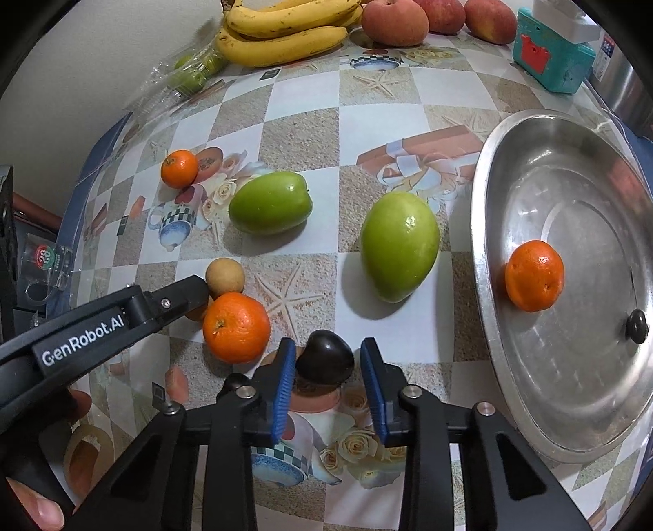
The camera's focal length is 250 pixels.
the point at (172, 326) depth value = 7 inches
the point at (435, 398) vs the point at (374, 114) nearer = the point at (435, 398)
estimated depth of the point at (386, 181) = 6 inches
distance from camera to the point at (187, 94) = 10 inches
sensor-to-point at (318, 439) distance = 5 inches
